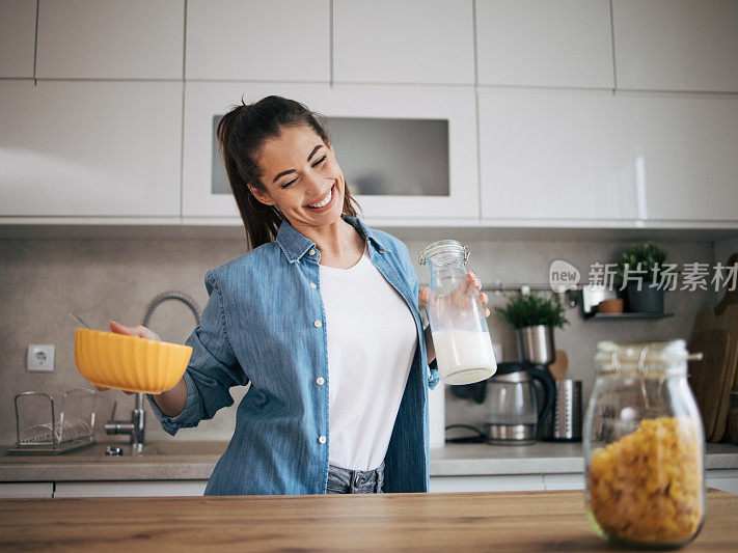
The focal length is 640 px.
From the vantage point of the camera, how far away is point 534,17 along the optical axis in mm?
2233

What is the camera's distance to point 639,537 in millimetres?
548

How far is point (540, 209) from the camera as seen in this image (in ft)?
7.08

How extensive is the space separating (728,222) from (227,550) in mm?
2193

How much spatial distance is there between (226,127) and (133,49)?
3.56ft

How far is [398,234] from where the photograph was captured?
2.36 metres

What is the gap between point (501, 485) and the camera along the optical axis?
6.07 ft

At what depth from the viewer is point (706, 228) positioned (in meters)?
2.24

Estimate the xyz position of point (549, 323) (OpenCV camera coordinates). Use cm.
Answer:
(65, 17, 231)

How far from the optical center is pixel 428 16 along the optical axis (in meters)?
2.20

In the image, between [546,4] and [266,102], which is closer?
[266,102]

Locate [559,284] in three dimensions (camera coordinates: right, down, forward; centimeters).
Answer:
(74, 3, 249)

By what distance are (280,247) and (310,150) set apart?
202 mm

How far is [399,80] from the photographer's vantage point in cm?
217

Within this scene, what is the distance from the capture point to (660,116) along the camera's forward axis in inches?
88.0

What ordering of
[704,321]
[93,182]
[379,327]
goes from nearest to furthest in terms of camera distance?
[379,327], [93,182], [704,321]

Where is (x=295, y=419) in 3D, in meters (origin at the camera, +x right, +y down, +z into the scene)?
(-0.13, 0.25, 1.12)

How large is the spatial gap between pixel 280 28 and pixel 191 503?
69.6 inches

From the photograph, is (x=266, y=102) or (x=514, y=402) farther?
(x=514, y=402)

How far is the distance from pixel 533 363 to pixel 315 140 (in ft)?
4.60

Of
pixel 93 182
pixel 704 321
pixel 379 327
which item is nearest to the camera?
pixel 379 327

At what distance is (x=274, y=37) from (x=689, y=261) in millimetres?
1789
